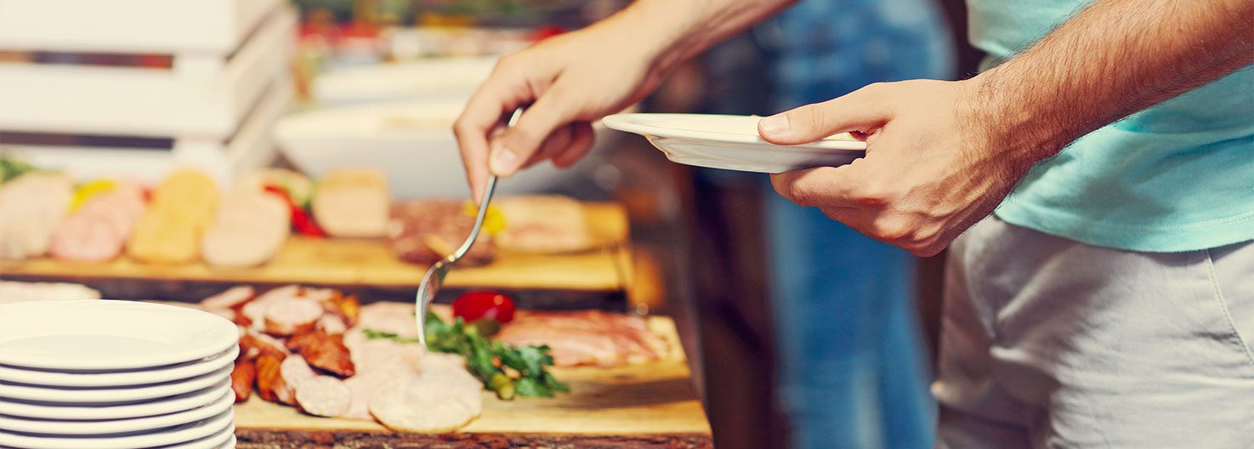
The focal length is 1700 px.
Question: nearer the camera? the white serving dish at (398, 148) or the green herb garnish
Answer in a sentence.
Answer: Of the white serving dish at (398, 148) and the green herb garnish, the camera is closer to the green herb garnish.

Question: nearer the camera? the metal serving fork or the surface at (797, 339)
Answer in a sentence.
Answer: Of the metal serving fork and the surface at (797, 339), the camera is closer to the metal serving fork.

Question: nearer the camera? the sliced cold cut meat at (428, 401) or the surface at (732, 236)
Answer in a sentence.
Answer: Of the sliced cold cut meat at (428, 401) and the surface at (732, 236), the camera is closer to the sliced cold cut meat at (428, 401).

Question: Find the distance between the white ceramic plate at (733, 142) and the camera. Answer in a sentence.
Answer: The white ceramic plate at (733, 142) lies at roughly 4 ft from the camera.

Question: Range to the surface at (914, 144)? Answer in a sentence.
Answer: Looking through the camera, the surface at (914, 144) is about 3 ft away.

Question: In this picture, how far from the camera is the surface at (1176, 263)? Answer in a sentence.
Answer: Along the camera's viewing axis, the surface at (1176, 263) is 4 ft out.

